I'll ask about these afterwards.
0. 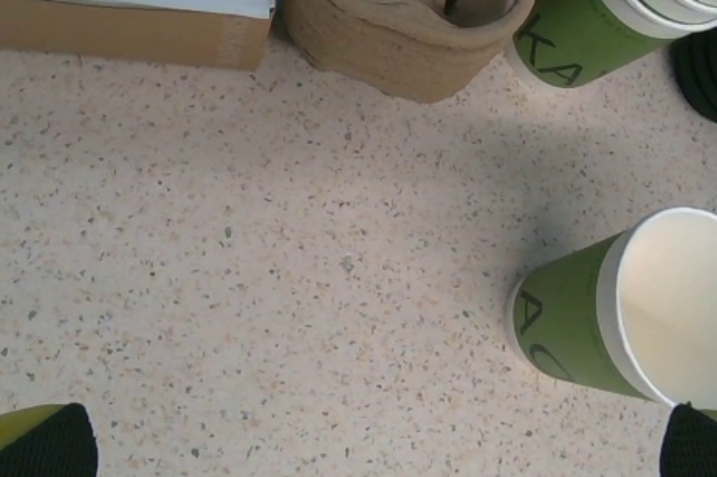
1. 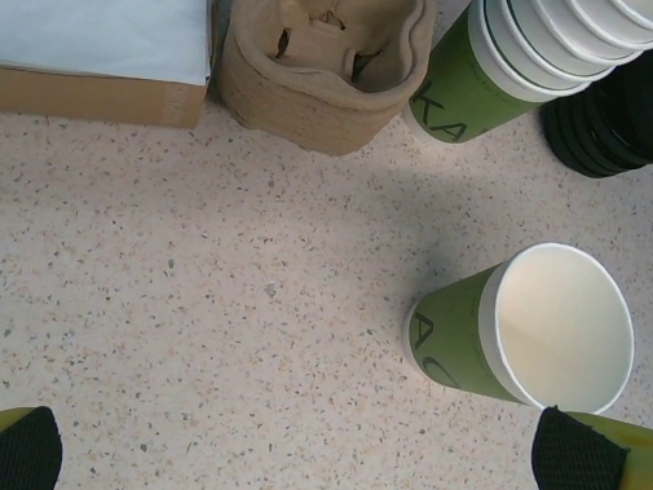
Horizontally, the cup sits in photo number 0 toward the right.
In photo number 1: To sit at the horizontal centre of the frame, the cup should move left.
